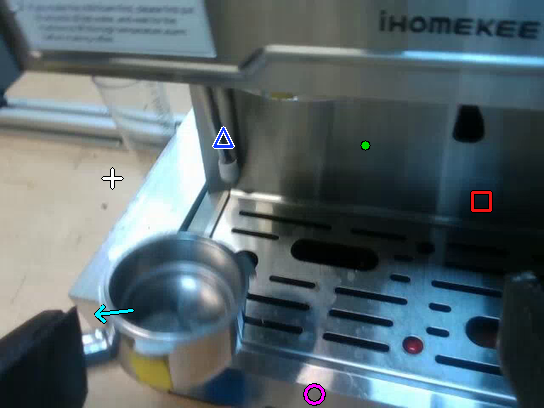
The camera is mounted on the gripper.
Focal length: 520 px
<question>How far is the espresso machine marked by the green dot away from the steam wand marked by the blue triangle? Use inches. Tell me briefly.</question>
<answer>Somewhere around 4 inches.</answer>
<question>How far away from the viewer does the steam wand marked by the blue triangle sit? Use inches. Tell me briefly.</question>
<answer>Depth: 13 inches.</answer>
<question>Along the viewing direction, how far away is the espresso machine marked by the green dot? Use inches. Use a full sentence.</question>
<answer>The camera is 12 inches from the espresso machine marked by the green dot.</answer>
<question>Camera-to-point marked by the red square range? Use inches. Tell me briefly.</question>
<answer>Depth: 13 inches.</answer>
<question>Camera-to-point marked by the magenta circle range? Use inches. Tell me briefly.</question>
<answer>It's roughly 11 inches from the lens.</answer>
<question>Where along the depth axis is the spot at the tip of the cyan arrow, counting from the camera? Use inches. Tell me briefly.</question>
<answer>Maybe 14 inches.</answer>
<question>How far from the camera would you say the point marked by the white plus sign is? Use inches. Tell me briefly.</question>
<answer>It's roughly 19 inches from the lens.</answer>
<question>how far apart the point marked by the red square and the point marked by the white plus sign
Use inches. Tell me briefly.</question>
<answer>I get 13 inches.</answer>
